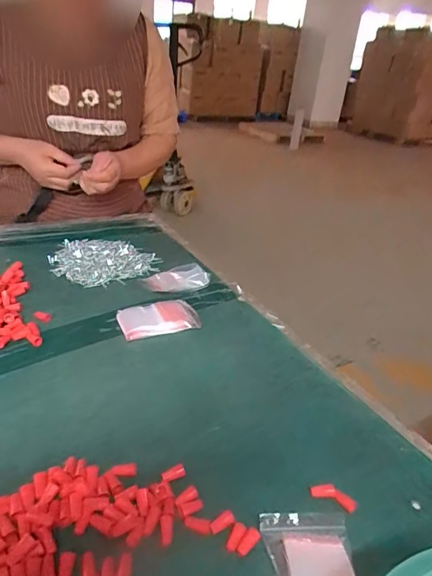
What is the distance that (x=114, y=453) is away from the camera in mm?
442

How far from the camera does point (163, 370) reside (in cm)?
55.9

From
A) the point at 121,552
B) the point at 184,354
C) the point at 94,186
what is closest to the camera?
the point at 121,552

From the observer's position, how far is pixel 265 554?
359mm

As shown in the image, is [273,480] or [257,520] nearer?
[257,520]

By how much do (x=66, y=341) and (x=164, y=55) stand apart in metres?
0.771

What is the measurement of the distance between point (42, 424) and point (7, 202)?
0.714m

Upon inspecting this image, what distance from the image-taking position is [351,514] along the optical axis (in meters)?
0.408

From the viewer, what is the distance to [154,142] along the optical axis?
1.068 m

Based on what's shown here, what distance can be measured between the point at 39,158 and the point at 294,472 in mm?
757

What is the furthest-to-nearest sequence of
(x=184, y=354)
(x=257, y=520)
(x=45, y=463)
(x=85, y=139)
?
1. (x=85, y=139)
2. (x=184, y=354)
3. (x=45, y=463)
4. (x=257, y=520)

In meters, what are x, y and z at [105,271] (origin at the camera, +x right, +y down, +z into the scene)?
(-0.190, -0.028, 0.745)

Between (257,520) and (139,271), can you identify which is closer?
(257,520)

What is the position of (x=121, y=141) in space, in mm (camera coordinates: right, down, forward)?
(-219, -341, 1010)

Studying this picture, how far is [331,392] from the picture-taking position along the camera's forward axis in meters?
0.555

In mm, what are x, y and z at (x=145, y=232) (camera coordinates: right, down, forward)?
(-157, -123, 960)

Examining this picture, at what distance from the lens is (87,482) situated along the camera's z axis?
1.276 ft

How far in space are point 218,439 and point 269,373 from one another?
130mm

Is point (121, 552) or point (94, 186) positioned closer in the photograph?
point (121, 552)

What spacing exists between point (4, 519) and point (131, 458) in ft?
0.398

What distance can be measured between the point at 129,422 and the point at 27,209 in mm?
701

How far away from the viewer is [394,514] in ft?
1.368

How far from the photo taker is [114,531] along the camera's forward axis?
0.362 m
